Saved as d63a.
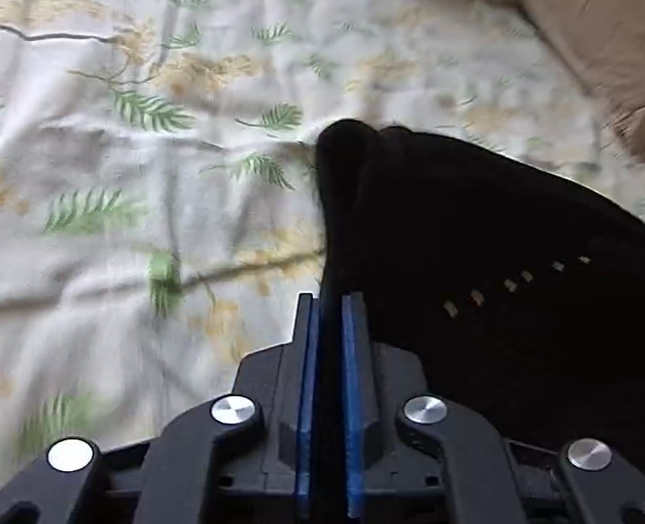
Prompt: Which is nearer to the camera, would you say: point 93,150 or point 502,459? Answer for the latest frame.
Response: Point 502,459 is closer to the camera.

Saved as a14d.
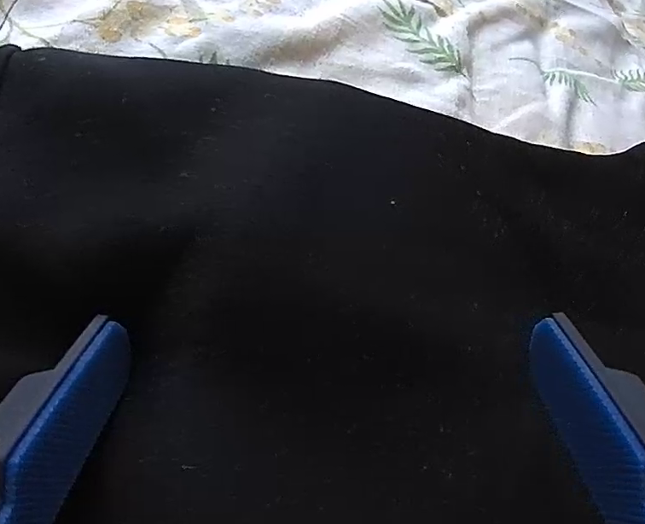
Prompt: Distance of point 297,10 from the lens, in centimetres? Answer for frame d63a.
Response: Around 44.8 centimeters.

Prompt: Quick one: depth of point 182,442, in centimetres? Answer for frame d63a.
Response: About 7.5 centimeters from the camera.

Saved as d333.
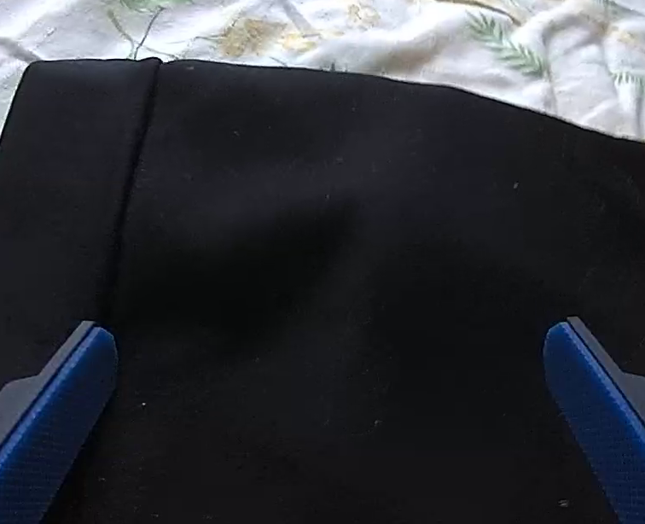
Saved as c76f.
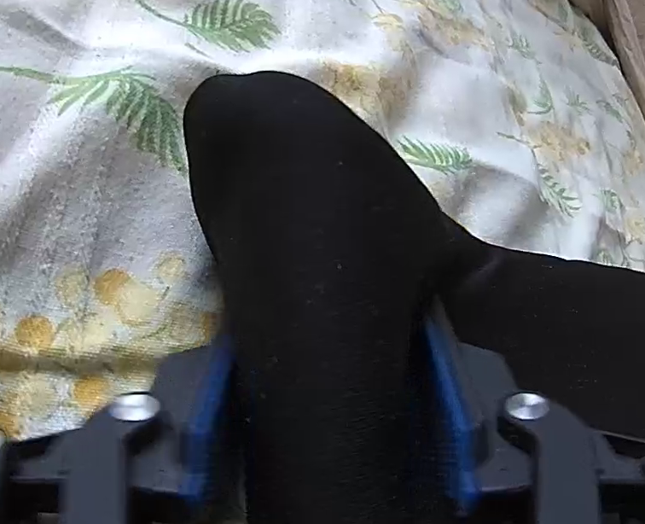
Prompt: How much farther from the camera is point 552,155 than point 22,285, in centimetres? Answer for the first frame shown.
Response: Roughly 32.5 centimeters.

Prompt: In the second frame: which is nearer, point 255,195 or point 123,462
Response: I'd say point 123,462.

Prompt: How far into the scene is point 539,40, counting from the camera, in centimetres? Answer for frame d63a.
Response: 73.2 centimeters, roughly.

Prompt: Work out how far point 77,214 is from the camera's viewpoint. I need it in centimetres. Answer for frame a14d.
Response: About 11.5 centimeters from the camera.

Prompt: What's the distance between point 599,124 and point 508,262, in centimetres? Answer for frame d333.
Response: About 14.0 centimeters, straight-line.

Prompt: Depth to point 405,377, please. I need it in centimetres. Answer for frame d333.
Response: 11.4 centimeters.

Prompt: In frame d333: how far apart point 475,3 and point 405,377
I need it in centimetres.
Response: Around 22.3 centimeters, point to point.

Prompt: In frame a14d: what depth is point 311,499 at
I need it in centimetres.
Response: 11.1 centimeters from the camera.

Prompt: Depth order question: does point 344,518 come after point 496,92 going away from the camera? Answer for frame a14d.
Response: no

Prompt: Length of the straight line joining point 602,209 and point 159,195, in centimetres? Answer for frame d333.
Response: Estimated: 13.3 centimeters.

